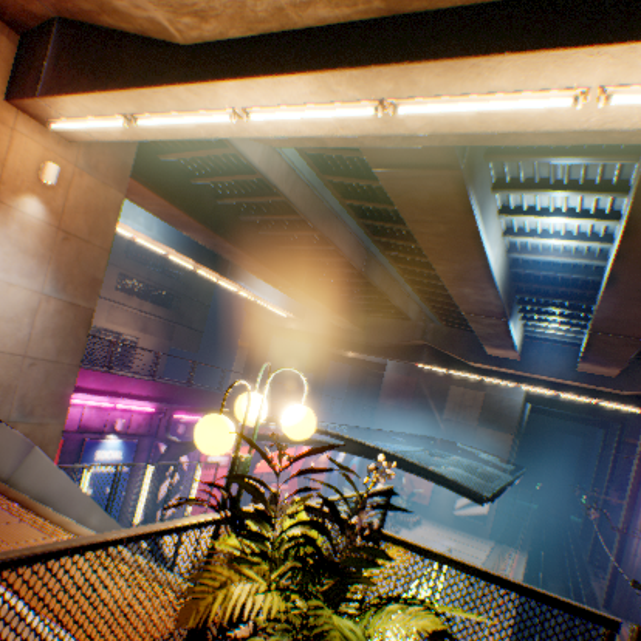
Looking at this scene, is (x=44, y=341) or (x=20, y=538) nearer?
(x=20, y=538)

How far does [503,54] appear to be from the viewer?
5877 mm

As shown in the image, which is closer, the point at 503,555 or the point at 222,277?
the point at 222,277

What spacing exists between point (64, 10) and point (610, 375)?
32.7 meters

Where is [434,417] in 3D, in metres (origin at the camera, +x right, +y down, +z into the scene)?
(10.26, 9.06, 45.04)

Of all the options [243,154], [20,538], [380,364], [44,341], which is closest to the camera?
[20,538]

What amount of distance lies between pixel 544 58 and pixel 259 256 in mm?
19667

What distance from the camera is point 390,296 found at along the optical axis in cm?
3238

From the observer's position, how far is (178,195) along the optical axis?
1934 centimetres

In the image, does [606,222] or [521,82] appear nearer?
[521,82]

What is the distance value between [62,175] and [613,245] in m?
14.5

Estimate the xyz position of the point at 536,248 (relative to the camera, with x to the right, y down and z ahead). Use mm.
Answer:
(7838, -2476, 19096)

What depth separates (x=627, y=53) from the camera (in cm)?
549

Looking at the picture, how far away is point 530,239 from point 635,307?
4364mm

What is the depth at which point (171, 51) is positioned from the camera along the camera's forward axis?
820 cm

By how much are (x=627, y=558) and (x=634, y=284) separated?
22235 millimetres

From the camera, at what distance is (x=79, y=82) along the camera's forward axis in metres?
9.06

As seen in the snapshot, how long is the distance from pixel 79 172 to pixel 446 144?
321 inches

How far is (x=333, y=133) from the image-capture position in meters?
8.30

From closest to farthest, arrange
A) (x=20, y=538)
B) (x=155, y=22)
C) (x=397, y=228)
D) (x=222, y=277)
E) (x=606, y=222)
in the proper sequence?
1. (x=20, y=538)
2. (x=155, y=22)
3. (x=606, y=222)
4. (x=397, y=228)
5. (x=222, y=277)

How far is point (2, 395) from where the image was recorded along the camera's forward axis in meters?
10.4

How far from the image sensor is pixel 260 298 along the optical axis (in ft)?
115

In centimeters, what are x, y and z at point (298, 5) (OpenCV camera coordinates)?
(-31, -390, 675)
